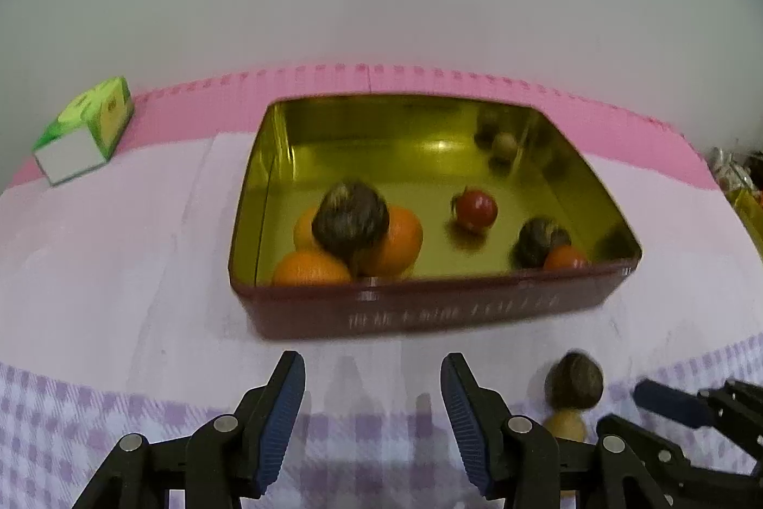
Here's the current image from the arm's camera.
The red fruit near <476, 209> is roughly 2.9 cm across.
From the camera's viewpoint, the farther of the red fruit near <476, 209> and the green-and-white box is the green-and-white box.
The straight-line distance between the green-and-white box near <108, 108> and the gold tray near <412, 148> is 35.1 cm.
